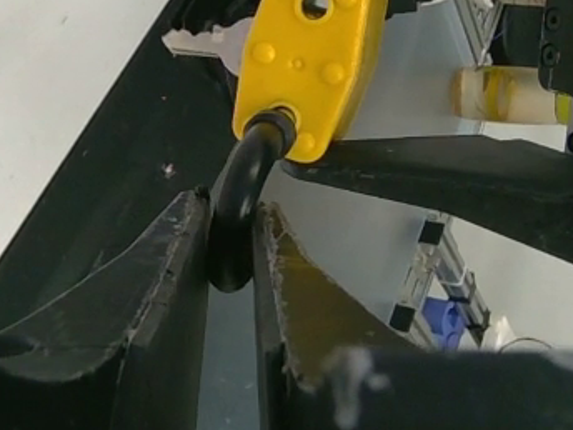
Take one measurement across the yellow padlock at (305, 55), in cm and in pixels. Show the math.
Real size ≈ 2.9 cm
Endpoints: (249, 38), (370, 75)
Apparent size = √((370 − 249)² + (75 − 38)²) = 127 px
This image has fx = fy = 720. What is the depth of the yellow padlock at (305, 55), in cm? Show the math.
Depth = focal length × real size ÷ apparent size = 720 × 2.9 ÷ 127 = 16.4 cm
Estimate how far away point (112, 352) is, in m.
0.070
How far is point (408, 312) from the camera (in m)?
0.861
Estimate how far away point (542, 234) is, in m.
0.155
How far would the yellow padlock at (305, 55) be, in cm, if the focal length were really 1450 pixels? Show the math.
Depth = focal length × real size ÷ apparent size = 1450 × 2.9 ÷ 127 = 33.1 cm
